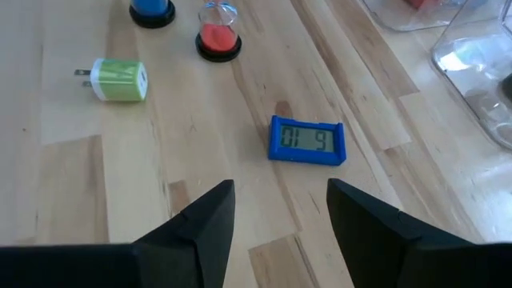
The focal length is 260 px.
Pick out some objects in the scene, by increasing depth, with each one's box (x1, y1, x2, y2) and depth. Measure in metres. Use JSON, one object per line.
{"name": "green USB wall charger", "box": [74, 58, 148, 102], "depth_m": 0.201}
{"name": "blue digital timer", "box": [268, 115, 346, 166], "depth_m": 0.214}
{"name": "red sand hourglass", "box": [196, 0, 242, 62], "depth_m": 0.245}
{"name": "clear plastic container", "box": [432, 0, 512, 149], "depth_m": 0.310}

